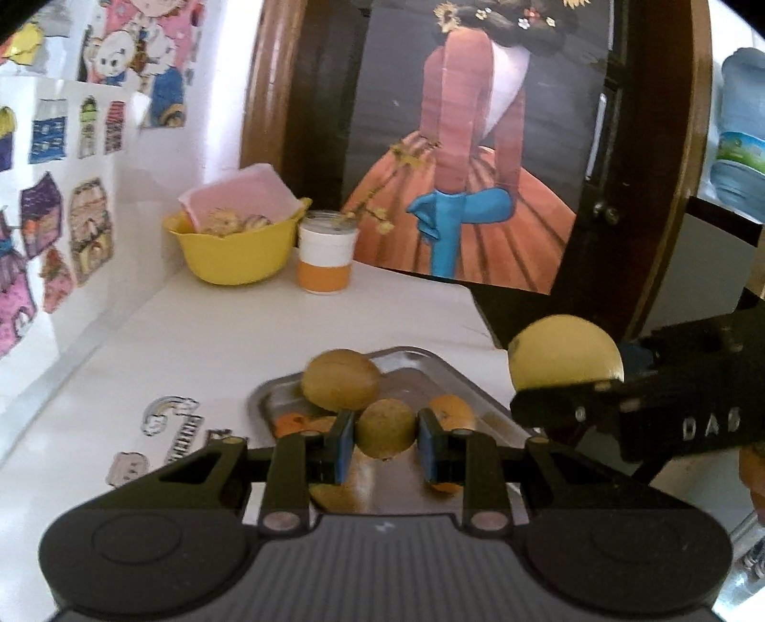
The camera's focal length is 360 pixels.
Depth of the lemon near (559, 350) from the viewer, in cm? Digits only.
14.6
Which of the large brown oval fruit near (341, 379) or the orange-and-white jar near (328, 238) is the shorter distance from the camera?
large brown oval fruit
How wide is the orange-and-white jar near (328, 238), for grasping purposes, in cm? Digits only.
7.6
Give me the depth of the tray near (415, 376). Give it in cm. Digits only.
36.3
